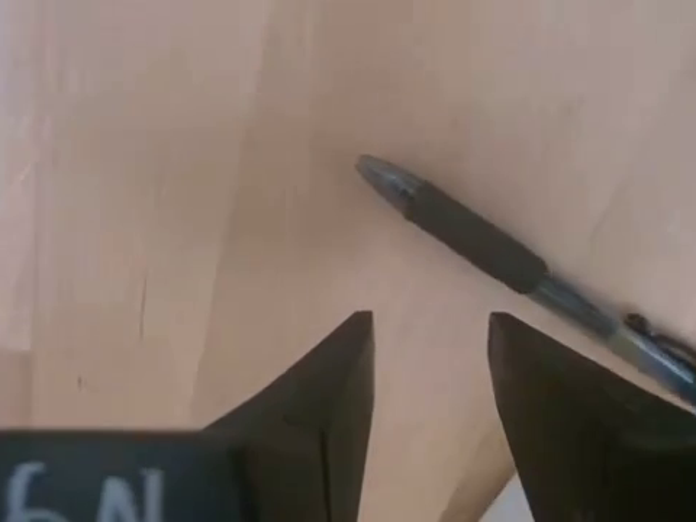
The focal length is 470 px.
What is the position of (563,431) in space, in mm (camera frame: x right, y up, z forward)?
(32, -26, 69)

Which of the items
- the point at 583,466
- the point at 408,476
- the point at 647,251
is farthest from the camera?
the point at 408,476

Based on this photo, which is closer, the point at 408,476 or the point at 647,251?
the point at 647,251

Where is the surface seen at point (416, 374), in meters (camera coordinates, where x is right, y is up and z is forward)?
(0.021, -0.034, 0.141)

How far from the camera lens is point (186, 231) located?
123mm

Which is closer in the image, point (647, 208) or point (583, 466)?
point (583, 466)

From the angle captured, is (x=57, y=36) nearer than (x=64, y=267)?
Yes

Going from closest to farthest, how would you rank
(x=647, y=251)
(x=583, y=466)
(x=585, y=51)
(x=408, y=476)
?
(x=583, y=466) < (x=585, y=51) < (x=647, y=251) < (x=408, y=476)

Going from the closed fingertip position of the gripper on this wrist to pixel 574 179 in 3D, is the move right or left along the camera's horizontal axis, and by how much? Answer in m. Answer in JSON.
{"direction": "right", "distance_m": 0.040}

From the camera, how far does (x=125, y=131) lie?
0.369 feet

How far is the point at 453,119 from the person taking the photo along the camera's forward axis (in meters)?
0.110

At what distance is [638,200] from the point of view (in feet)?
0.386

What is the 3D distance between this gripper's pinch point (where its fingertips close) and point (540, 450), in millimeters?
38

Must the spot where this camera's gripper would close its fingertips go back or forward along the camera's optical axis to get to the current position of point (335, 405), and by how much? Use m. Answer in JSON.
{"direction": "back", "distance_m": 0.030}

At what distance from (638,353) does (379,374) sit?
0.247ft

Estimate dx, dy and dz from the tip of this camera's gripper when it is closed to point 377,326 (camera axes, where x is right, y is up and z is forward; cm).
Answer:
(-0.9, 0.0, 2.6)

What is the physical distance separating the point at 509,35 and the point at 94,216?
108 millimetres

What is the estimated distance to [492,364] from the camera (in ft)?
0.322

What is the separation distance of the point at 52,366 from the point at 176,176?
71 millimetres

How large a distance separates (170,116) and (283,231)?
0.037 meters

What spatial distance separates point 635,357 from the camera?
13.1cm

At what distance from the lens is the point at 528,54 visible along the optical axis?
4.09 inches

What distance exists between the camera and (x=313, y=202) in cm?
11.9

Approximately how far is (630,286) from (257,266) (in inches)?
4.08

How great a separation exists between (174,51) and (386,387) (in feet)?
0.346

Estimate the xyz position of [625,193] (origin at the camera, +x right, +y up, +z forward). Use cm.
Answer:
(7.2, 1.7, 11.7)

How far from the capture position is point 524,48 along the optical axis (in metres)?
0.103
